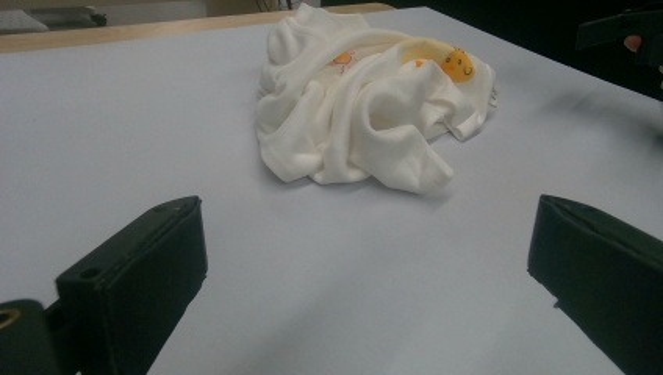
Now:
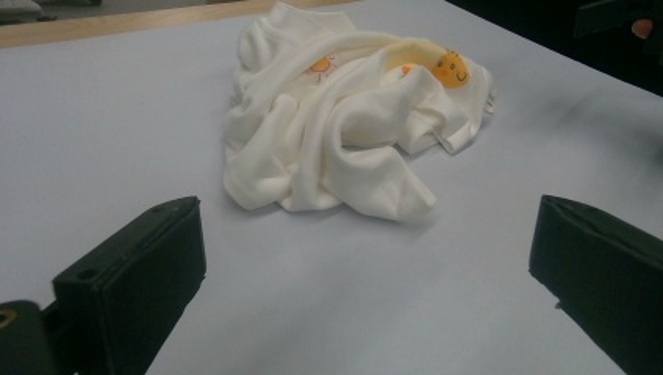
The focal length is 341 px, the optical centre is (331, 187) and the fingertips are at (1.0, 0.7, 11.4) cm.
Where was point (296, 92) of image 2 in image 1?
[323, 81]
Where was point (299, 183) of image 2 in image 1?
[330, 158]
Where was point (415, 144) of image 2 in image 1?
[428, 130]
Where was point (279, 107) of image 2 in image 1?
[310, 91]
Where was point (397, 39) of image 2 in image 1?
[410, 38]
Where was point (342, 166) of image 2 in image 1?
[371, 139]
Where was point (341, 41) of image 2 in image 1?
[361, 37]
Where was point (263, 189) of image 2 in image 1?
[298, 163]
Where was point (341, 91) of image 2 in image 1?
[366, 77]
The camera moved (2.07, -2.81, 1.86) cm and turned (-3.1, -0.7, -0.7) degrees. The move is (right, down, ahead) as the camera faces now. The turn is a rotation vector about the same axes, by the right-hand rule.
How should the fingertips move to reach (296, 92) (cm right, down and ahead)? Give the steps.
Same point in image 1: (323, 81)
Lens distortion: small
Without the rotation = (323, 81) rotated by (3.1, 0.7, 0.7) degrees = (328, 60)
Parallax in x = 328 - 296 = 32 px
Pixels from centre = 328 - 331 = -3 px
Depth = (focal length * move right - pixels from centre * move ahead) / parallax = (341 * 2.07 - (-3) * 1.86) / 32 = (705.87 - (-5.58)) / 32 = 711.45 / 32 = 22.2 cm
Right of the camera = (x - centre x) * depth / focal length = (296 - 331) * 22.2 / 341 = -2.3 cm
Down from the camera = (y - centre y) * depth / focal length = (92 - 187) * 22.2 / 341 = -6.2 cm
From the fingertips = (right, down, depth) - fingertips = (-2.3, -6.2, 22.2) - (1.0, 0.7, 11.4) = (-3.3, -6.9, 10.8) cm
Between the fingers? no
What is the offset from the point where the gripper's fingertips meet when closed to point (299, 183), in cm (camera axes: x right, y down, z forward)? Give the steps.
Same point in image 1: (330, 158)
Lens distortion: small
Without the rotation = (330, 158) rotated by (3.1, 0.7, 0.7) degrees = (335, 139)
Parallax in y = 139 - 183 = -44 px
Pixels from centre = 139 - 187 = -48 px
Depth = (focal length * move down - pixels from centre * move ahead) / parallax = (341 * (-2.81) - (-48) * 1.86) / (-44) = (-958.21 - (-89.28)) / (-44) = -868.93 / (-44) = 19.7 cm
Right of the camera = (x - centre x) * depth / focal length = (299 - 331) * 19.7 / 341 = -1.8 cm
Down from the camera = (y - centre y) * depth / focal length = (183 - 187) * 19.7 / 341 = -0.2 cm
From the fingertips = (right, down, depth) - fingertips = (-1.8, -0.2, 19.7) - (1.0, 0.7, 11.4) = (-2.8, -0.9, 8.3) cm
Between the fingers? no
